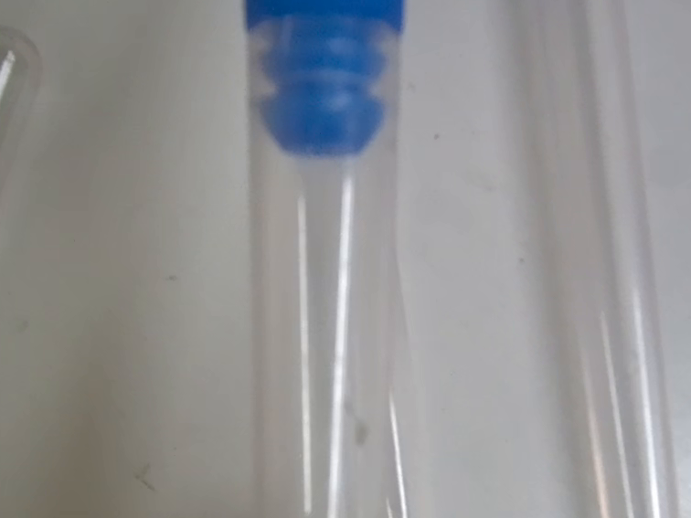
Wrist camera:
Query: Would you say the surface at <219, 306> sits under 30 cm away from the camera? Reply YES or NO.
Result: YES
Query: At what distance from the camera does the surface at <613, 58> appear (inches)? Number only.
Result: 5.1
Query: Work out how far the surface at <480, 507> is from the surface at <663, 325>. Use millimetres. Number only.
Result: 50
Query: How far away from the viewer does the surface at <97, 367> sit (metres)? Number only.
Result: 0.129
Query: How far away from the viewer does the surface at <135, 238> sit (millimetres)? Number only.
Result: 131
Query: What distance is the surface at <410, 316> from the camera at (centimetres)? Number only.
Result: 12.6
